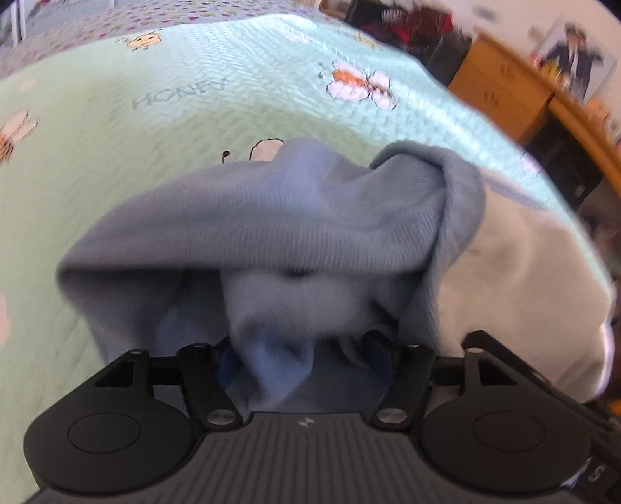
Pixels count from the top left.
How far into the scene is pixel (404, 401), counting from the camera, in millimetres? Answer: 64 mm
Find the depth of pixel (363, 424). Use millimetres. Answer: 58 mm
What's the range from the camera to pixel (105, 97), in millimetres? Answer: 246 mm
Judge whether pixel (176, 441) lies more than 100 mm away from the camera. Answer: no
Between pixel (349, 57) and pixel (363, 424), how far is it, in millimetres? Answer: 593 mm
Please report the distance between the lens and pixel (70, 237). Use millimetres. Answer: 154 mm
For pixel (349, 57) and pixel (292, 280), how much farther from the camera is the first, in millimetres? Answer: 357 mm
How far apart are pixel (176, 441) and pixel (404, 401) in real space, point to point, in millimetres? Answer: 55 mm
